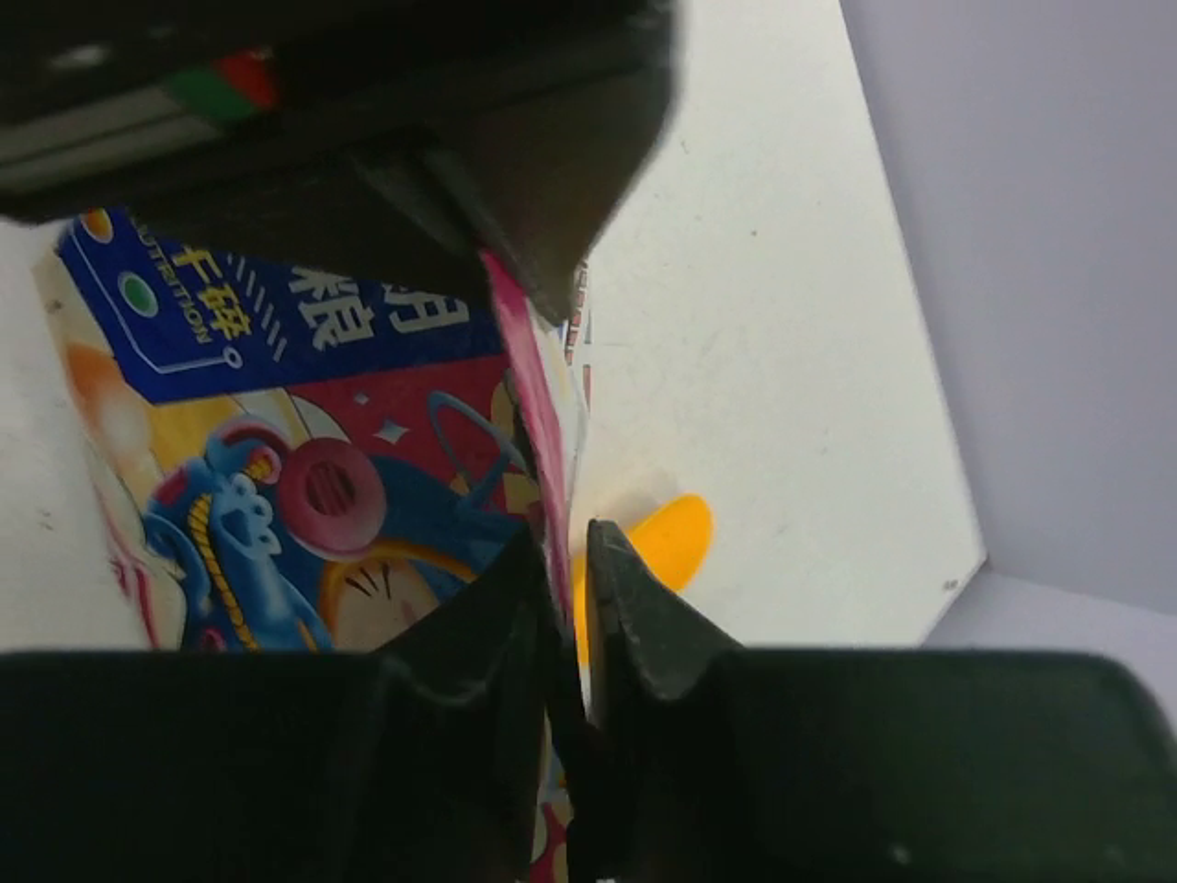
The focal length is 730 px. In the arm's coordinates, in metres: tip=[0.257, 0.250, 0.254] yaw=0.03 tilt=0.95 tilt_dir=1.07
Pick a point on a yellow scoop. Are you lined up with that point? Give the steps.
Yellow scoop: at (672, 541)
Going straight down, the gripper lands at: (280, 436)
Error right in the picture ≈ 0.214 m
Error up in the picture ≈ -0.070 m
Picture right, in the arm's axes = (cos(yaw), sin(yaw)) = (cos(0.03), sin(0.03)) = (1.000, 0.030)
Picture up, in the arm's axes = (-sin(yaw), cos(yaw)) = (-0.030, 1.000)
Move = error right * picture right + error up * picture up = 0.214 * (1.000, 0.030) + (-0.070) * (-0.030, 1.000) = (0.216, -0.064) m
Goal = tip + move = (0.257, 0.250) + (0.216, -0.064) = (0.473, 0.186) m
Length of the move = sqrt(0.216^2 + (-0.064)^2) = 0.225 m
Lined up (within 0.02 m)? 0.225 >= 0.02, so no
